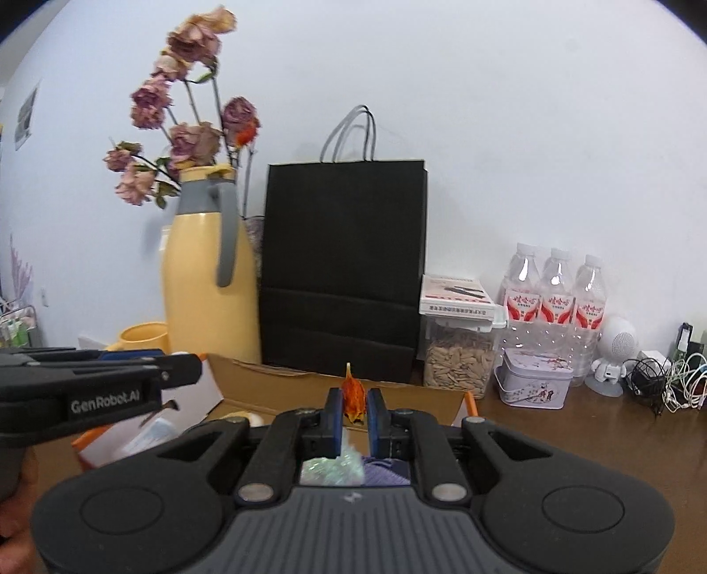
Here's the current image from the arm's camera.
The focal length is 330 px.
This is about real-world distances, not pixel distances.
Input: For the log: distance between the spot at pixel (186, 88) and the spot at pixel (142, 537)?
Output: approx. 34.1 inches
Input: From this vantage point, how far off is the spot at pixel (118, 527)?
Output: approx. 1.4 inches
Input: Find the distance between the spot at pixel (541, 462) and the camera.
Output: approx. 2.4 inches
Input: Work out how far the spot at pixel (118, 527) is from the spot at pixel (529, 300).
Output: approx. 20.9 inches
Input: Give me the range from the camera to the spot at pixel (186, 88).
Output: approx. 22.1 inches
